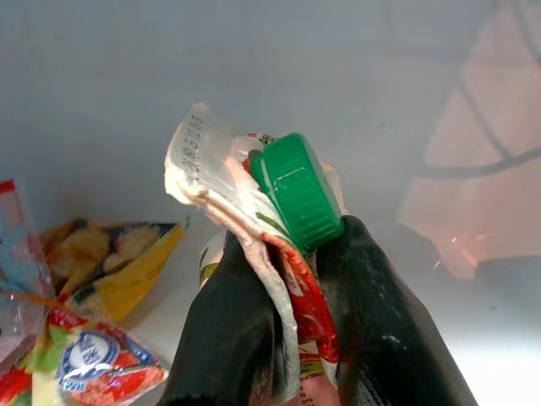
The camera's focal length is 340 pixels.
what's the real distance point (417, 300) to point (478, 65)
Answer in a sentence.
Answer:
The distance is about 17.7 cm.
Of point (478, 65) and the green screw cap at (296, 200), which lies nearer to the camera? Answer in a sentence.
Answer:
The green screw cap at (296, 200) is nearer.
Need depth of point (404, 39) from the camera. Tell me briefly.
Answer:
About 17.8 cm from the camera.
